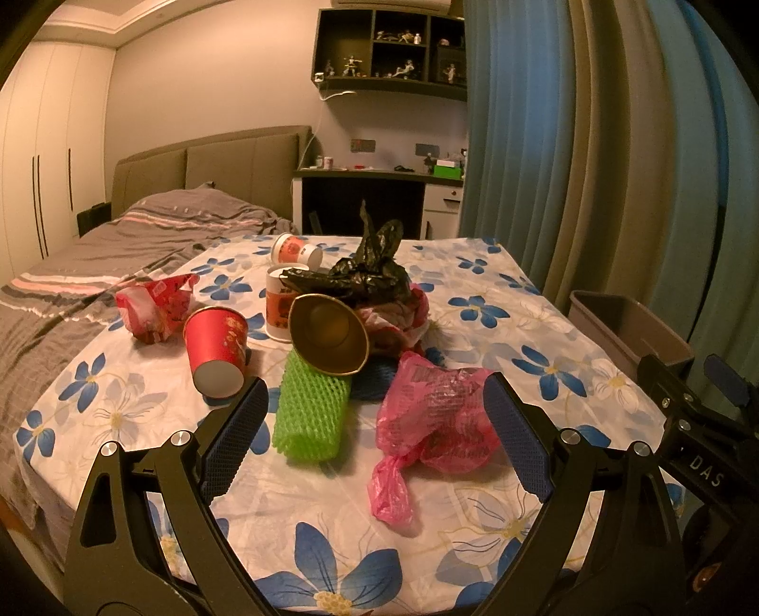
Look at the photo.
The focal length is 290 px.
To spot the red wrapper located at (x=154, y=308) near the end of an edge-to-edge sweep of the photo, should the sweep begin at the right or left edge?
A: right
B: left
A: right
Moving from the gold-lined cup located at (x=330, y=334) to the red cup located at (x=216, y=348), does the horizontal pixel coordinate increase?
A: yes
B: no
B: no
